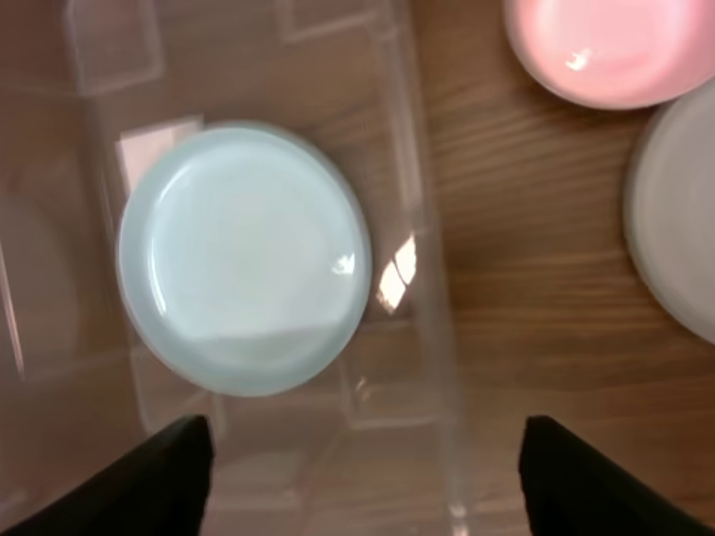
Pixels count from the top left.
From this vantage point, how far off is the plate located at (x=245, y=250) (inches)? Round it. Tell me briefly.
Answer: Looks like 13 in.
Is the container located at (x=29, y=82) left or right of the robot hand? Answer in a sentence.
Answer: That's left.
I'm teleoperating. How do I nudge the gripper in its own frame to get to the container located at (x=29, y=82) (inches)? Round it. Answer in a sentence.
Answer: It's 9 in to the left, 2 in up and 12 in forward in the gripper's frame.
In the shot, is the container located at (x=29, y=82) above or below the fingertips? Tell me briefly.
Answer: The container located at (x=29, y=82) appears above the fingertips in the shot.
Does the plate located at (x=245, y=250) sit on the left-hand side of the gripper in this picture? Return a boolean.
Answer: true
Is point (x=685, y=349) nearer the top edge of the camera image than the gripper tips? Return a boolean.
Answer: True.
